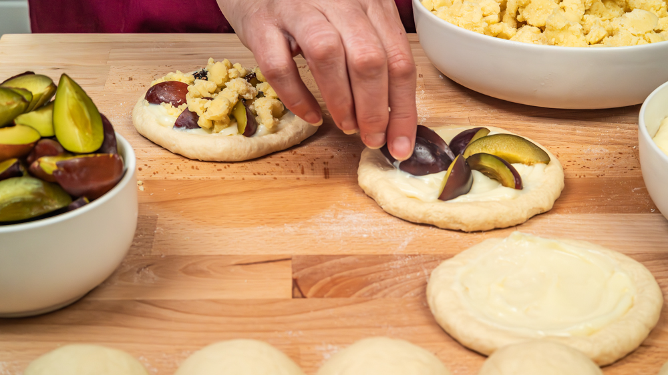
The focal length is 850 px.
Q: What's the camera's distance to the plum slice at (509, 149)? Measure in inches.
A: 20.3
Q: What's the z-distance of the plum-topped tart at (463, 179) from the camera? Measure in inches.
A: 19.2
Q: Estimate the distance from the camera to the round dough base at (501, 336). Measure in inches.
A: 16.0
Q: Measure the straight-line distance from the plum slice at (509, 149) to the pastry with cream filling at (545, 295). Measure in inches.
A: 4.8
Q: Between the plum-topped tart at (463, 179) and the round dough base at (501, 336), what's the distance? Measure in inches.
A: 4.4
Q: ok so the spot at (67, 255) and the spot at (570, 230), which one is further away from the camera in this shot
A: spot at (570, 230)
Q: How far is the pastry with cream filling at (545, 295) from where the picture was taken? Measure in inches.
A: 16.6
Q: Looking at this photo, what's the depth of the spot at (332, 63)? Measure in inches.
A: 18.0
